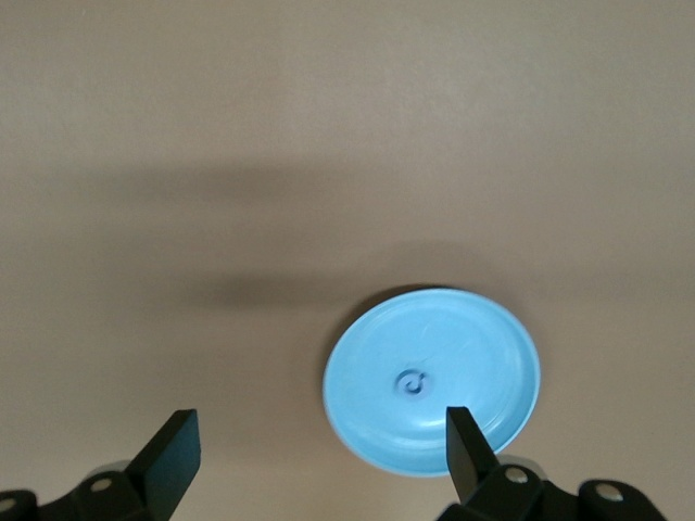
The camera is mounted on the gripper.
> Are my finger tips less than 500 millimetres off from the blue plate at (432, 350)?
Yes
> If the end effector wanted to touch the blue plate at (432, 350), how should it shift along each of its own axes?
Right 91 millimetres, down 49 millimetres, forward 226 millimetres
